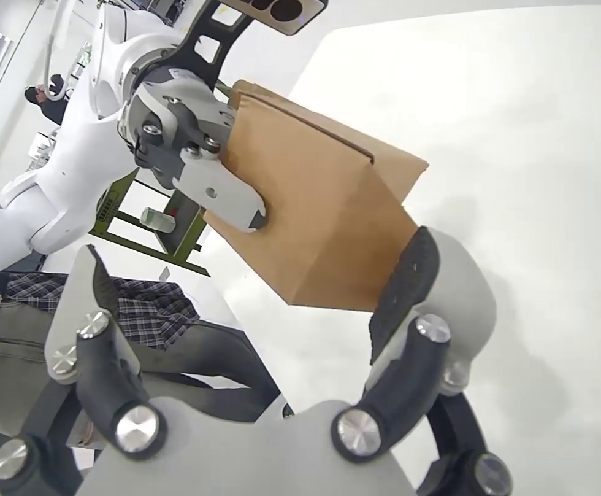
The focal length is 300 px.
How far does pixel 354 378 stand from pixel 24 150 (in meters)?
6.297

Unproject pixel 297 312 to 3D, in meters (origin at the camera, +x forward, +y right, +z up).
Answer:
(0.462, -0.009, -0.099)

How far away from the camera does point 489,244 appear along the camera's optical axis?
0.321 meters

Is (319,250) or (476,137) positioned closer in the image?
(319,250)

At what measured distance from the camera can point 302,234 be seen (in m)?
0.133

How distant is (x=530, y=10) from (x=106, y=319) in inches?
20.81

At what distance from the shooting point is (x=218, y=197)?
5.60 inches

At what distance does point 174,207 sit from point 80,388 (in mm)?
1243

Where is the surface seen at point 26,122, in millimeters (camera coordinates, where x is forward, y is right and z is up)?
(4051, -4558, 2080)

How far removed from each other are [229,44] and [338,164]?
0.163 meters

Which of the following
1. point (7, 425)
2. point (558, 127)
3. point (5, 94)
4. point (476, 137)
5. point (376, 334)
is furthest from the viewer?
point (5, 94)

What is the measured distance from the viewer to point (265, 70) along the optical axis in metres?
2.026

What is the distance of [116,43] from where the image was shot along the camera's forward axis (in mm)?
202

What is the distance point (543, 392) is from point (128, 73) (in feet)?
1.364

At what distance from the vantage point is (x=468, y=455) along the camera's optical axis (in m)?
0.072

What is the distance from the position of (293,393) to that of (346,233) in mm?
361

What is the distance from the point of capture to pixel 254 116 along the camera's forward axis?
0.138 m

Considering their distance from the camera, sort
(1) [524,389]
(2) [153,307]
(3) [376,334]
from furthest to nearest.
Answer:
1. (2) [153,307]
2. (1) [524,389]
3. (3) [376,334]

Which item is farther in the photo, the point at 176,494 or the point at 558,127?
the point at 558,127

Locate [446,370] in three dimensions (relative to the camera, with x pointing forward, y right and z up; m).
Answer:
(0.081, 0.037, -0.031)

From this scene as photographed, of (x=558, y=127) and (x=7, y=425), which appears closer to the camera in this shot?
(x=558, y=127)

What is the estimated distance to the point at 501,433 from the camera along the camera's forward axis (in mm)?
272

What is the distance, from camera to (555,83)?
31.4 cm
